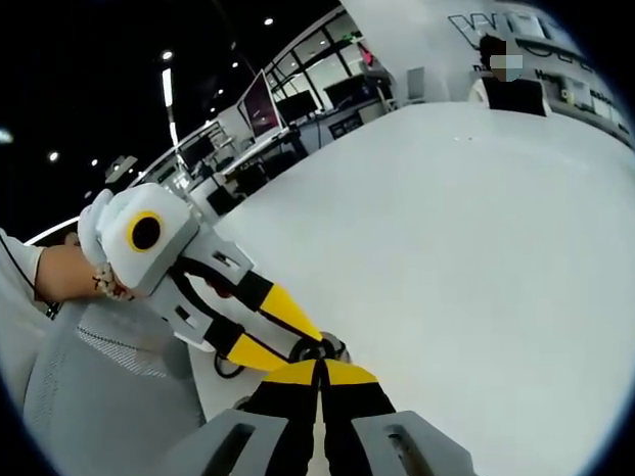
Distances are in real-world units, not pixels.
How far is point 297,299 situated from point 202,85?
4455 millimetres

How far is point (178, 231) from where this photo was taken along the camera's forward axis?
13.0cm

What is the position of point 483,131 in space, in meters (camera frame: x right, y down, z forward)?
(0.367, -0.249, 0.334)

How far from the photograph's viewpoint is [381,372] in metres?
0.117

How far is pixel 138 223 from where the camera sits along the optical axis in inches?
3.83

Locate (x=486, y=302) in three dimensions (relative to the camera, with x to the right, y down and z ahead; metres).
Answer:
(0.122, 0.044, 0.115)

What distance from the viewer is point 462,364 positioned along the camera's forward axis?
9.4cm

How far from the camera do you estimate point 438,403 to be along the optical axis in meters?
0.083

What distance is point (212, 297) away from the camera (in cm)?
27.5

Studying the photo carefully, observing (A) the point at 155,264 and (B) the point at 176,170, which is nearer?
(A) the point at 155,264

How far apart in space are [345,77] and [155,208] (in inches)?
148.12

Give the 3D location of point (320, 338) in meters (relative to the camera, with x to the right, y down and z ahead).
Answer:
(0.002, 0.067, 0.133)

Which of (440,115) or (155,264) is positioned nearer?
(155,264)

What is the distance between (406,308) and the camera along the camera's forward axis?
146 mm

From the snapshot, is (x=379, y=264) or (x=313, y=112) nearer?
(x=379, y=264)

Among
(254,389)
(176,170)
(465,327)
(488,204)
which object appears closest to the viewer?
(465,327)

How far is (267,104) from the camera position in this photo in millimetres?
608

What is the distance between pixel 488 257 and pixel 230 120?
5.767 meters

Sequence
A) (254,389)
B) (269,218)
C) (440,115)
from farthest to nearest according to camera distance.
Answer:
(440,115) > (269,218) > (254,389)

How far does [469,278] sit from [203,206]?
12.572 ft

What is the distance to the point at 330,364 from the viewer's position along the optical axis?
90 millimetres

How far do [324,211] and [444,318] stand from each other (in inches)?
9.03

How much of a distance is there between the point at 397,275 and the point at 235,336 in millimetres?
137
